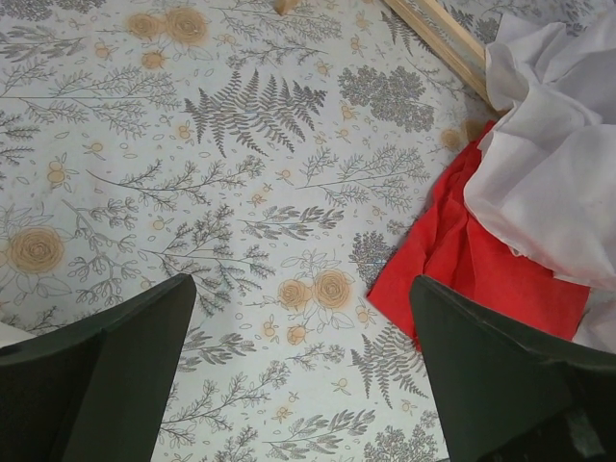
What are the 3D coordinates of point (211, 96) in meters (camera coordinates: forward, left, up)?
(0.381, 0.101, 0.143)

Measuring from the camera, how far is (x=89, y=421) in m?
0.08

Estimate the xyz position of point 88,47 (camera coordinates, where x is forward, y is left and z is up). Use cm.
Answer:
(35.2, 21.2, 18.0)

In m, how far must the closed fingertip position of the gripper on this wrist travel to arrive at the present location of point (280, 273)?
0.22

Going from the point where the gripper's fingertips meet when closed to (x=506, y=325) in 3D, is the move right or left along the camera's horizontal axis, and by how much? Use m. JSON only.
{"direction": "right", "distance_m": 0.053}

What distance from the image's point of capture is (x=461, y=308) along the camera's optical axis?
106 millimetres

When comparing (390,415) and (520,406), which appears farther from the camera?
(390,415)

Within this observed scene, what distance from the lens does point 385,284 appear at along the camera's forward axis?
1.285ft

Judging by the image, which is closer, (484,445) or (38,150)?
(484,445)

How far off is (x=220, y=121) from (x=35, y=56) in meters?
0.17

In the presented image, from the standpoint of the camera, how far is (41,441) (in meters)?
0.07

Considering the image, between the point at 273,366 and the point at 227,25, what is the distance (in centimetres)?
35.9

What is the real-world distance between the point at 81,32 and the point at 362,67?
0.979 feet

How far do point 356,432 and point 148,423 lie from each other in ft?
0.97

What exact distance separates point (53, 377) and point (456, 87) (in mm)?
538

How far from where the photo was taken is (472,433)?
0.10 m

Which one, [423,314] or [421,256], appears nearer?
[423,314]

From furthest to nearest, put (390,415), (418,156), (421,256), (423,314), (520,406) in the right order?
(418,156), (421,256), (390,415), (423,314), (520,406)

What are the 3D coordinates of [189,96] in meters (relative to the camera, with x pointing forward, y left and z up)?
(0.374, 0.122, 0.140)

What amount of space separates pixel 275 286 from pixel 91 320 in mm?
269

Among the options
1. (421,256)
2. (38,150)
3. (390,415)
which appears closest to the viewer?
(38,150)

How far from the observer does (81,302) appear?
0.31 m

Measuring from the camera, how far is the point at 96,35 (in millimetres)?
357

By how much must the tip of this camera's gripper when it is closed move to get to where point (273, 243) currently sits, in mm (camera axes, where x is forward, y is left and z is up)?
(220, 32, 11)

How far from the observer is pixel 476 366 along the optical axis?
0.09 metres

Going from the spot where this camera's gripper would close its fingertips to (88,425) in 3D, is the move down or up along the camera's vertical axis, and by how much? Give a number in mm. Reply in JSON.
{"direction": "down", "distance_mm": 22}

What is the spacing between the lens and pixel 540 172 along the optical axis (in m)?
0.43
